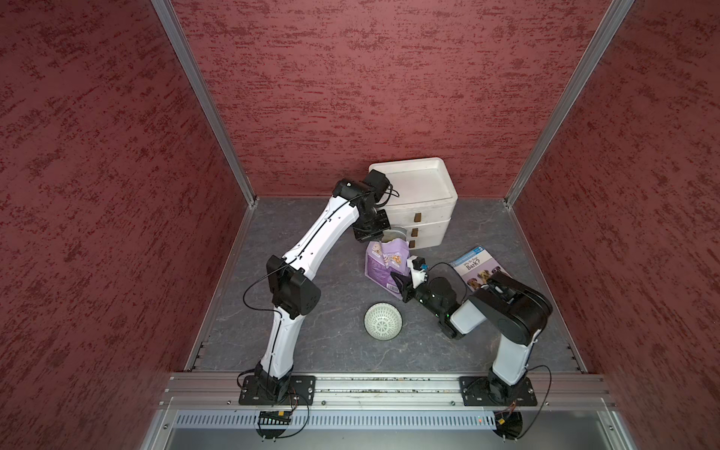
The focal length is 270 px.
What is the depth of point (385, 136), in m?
1.021
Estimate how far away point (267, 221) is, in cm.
115.1
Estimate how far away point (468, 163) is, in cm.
112.1
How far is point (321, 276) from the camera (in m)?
0.981
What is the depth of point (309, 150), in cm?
107.0
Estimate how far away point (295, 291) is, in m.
0.509
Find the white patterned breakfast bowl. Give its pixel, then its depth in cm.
(383, 321), 87.0 cm
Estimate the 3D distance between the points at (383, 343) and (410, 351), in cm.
8.3
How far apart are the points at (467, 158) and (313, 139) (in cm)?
61.8
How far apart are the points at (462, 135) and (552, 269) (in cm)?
59.2
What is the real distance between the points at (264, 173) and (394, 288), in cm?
73.4
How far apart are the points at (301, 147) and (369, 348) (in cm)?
76.8
